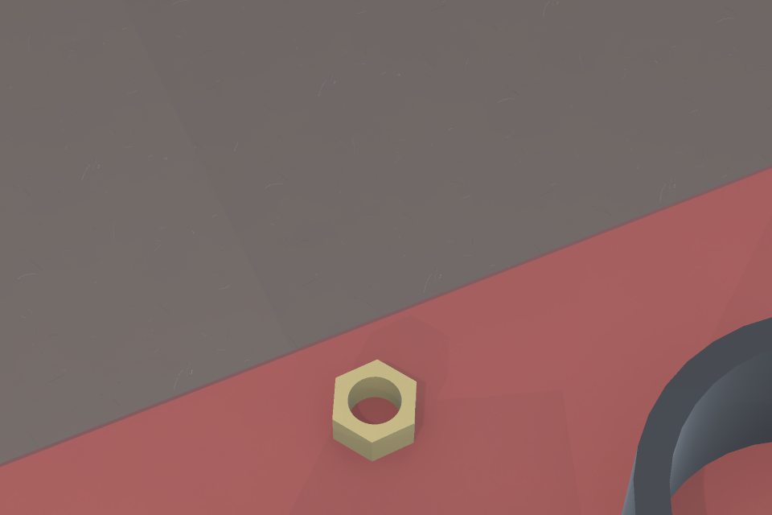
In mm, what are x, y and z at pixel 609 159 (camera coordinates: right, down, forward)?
(180, -79, 1590)

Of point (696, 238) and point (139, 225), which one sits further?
point (139, 225)

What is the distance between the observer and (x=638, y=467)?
1.358 feet

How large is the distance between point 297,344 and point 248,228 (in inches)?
4.43

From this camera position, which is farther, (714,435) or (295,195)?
(295,195)

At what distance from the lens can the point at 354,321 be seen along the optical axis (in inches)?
59.42

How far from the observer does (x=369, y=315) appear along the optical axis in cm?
151.2

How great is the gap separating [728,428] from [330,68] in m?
1.206

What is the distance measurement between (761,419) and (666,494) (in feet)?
0.190

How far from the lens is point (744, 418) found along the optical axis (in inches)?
17.91

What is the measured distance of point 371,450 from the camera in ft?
1.518

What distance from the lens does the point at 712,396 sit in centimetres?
43.0

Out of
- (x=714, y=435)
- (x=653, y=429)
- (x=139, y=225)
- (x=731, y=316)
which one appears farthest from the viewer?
(x=139, y=225)

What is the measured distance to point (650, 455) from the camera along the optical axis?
415 mm

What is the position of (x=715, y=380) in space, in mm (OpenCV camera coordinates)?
(71, 26, 425)

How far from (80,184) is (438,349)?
1.125m

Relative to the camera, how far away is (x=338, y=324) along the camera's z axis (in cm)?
150.8
